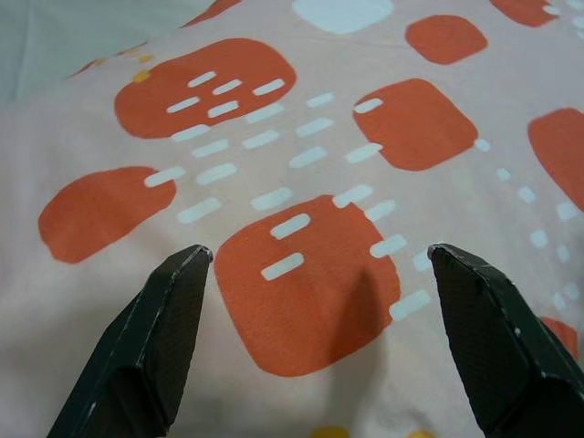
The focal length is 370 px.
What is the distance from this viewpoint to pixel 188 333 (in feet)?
0.298

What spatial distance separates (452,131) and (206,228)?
0.403 ft

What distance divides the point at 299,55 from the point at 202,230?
0.109 m

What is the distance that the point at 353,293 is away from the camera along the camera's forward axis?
0.457 feet

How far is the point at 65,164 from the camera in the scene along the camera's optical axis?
0.539ft

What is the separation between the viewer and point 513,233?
16.2 centimetres

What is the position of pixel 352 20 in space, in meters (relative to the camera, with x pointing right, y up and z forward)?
(0.031, 0.114, 0.207)

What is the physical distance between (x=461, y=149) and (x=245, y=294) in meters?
0.119

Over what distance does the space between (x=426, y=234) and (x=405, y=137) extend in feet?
0.157

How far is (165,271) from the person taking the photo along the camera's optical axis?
86 millimetres

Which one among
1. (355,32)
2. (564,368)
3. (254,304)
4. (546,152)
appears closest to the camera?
(564,368)

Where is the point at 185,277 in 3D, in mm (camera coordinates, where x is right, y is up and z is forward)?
(-28, -14, 89)

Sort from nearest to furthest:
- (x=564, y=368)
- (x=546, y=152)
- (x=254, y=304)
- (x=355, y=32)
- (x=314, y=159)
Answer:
(x=564, y=368), (x=254, y=304), (x=314, y=159), (x=546, y=152), (x=355, y=32)

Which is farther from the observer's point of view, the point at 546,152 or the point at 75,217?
the point at 546,152

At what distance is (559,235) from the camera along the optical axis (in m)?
0.170

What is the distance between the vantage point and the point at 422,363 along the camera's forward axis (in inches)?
5.48

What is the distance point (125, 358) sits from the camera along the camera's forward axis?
0.065 metres

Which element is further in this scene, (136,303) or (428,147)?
(428,147)

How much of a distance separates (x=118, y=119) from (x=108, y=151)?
0.021m

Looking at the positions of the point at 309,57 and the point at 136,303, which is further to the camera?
the point at 309,57

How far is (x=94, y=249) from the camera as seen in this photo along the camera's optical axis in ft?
0.469

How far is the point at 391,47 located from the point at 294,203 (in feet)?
0.365

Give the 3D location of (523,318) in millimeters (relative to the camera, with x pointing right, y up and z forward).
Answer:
(44, -19, 71)
